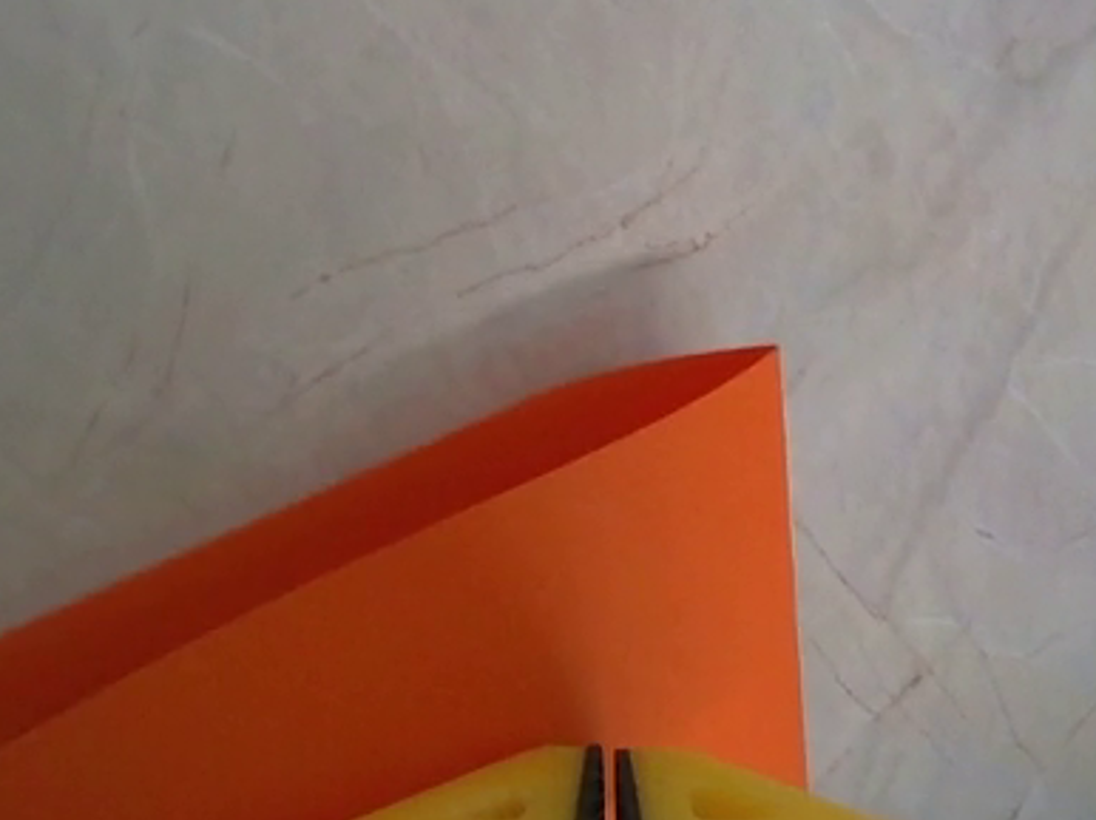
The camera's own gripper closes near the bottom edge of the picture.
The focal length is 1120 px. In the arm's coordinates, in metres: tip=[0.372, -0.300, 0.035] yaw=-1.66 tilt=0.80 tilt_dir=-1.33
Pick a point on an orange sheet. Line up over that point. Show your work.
Orange sheet: at (569, 574)
Going straight down, the gripper lands at: (503, 740)
Error right in the image ~ 0.000 m
Error up in the image ~ 0.019 m
Image right, in the arm's axes = (cos(yaw), sin(yaw)) = (cos(-1.66), sin(-1.66)) = (-0.089, -0.996)
Image up, in the arm's axes = (-sin(yaw), cos(yaw)) = (0.996, -0.089)
Move = error right * image right + error up * image up = 0.000 * (-0.089, -0.996) + 0.019 * (0.996, -0.089) = (0.019, -0.002) m
Goal = tip + move = (0.372, -0.300) + (0.019, -0.002) = (0.391, -0.302) m
Distance to move = sqrt(0.019**2 + (-0.002)**2) = 0.019 m
Lined up to begin with (within 0.02 m)? 0.019 < 0.02, so yes
